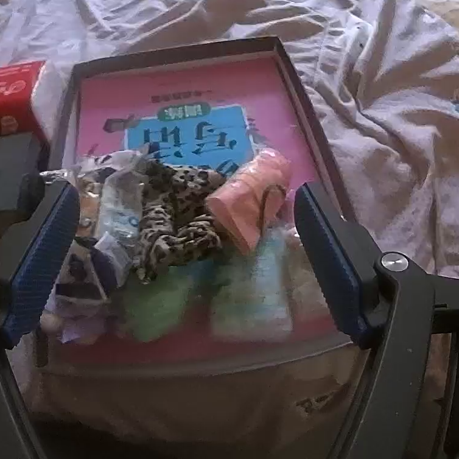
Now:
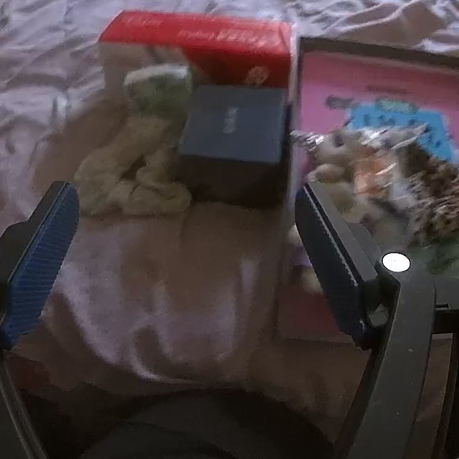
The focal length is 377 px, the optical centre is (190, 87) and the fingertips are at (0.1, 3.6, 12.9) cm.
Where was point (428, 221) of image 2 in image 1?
[147, 255]
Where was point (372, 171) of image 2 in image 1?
[83, 207]
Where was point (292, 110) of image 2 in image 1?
[51, 148]
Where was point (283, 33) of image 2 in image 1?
[31, 75]
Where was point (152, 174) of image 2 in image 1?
out of view
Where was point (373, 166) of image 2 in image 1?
[85, 201]
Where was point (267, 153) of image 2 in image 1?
[10, 200]
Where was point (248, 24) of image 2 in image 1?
[8, 72]
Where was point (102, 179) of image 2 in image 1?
out of view
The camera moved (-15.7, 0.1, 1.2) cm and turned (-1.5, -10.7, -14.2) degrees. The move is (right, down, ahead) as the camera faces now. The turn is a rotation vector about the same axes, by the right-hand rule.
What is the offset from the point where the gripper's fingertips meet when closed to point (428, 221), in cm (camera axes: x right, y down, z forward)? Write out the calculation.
Same point in image 1: (147, 255)
Lens distortion: too large to triangulate
Estimated depth ≈ 19.0 cm
Right of the camera ≈ 14.9 cm
Down from the camera ≈ 8.3 cm
From the fingertips = (right, down, depth) - fingertips = (14.9, 8.3, 19.0) - (0.1, 3.6, 12.9) = (14.8, 4.7, 6.1) cm
Between the fingers? no
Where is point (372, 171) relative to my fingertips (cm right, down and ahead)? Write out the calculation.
Same point in image 1: (83, 207)
Lens distortion: too large to triangulate
Estimated depth ≈ 21.7 cm
Right of the camera ≈ 11.7 cm
Down from the camera ≈ 5.3 cm
From the fingertips = (right, down, depth) - fingertips = (11.7, 5.3, 21.7) - (0.1, 3.6, 12.9) = (11.6, 1.7, 8.8) cm
Between the fingers? no
